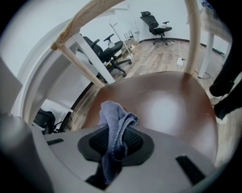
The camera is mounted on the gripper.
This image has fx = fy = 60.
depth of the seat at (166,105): 0.093 m.
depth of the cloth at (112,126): 0.084 m.
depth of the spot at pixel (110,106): 0.100 m.
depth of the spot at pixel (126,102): 0.145 m.
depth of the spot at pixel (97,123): 0.153 m.
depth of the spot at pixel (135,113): 0.119 m.
